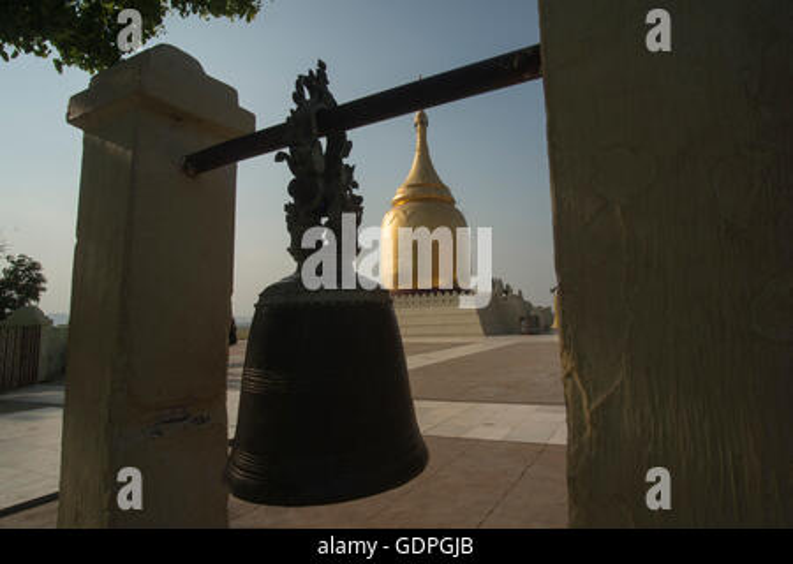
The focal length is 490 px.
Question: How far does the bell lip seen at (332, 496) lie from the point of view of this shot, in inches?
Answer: About 58.4 in

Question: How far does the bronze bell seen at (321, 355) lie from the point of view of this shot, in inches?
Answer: About 63.0 in

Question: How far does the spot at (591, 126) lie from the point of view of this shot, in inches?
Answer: About 48.3 in

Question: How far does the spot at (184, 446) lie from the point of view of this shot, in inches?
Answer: About 92.8 in

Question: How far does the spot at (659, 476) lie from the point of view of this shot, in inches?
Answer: About 44.6 in

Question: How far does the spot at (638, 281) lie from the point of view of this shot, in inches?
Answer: About 45.8 in

